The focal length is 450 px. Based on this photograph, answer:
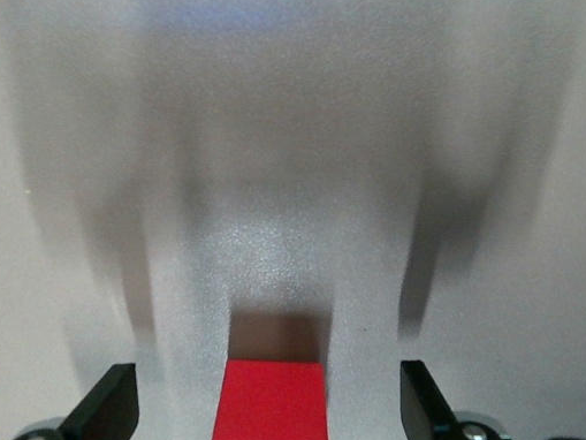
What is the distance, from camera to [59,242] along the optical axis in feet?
0.473

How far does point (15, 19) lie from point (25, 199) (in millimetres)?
52

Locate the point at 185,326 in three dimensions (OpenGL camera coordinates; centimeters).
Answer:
(-3.8, -3.8, -15.9)

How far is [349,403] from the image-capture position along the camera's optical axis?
0.575 ft

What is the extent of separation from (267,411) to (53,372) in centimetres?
8.6

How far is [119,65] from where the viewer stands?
120 mm

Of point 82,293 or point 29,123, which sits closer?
point 29,123

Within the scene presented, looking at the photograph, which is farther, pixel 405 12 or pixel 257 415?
pixel 257 415

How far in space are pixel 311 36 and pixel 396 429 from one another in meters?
0.153

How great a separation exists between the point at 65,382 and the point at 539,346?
178 mm

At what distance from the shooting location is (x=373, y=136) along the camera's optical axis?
128mm

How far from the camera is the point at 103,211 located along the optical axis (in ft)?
0.457

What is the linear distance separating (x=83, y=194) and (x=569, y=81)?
14.5 centimetres

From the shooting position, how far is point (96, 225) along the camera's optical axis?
0.463ft

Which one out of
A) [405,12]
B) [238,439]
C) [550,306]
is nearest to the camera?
[405,12]

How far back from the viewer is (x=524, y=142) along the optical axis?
12.9 centimetres

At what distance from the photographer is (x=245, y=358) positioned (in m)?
0.165

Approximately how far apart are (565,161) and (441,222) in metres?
0.041

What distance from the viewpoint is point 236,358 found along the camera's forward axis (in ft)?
0.542

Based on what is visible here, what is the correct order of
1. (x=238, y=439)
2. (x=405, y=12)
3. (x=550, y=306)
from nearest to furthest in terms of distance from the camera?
(x=405, y=12) < (x=238, y=439) < (x=550, y=306)

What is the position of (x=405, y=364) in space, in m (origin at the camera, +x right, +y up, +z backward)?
(0.036, -0.046, -0.144)

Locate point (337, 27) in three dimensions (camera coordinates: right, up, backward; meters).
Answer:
(0.012, 0.051, -0.115)

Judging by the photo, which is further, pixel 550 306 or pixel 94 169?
pixel 550 306
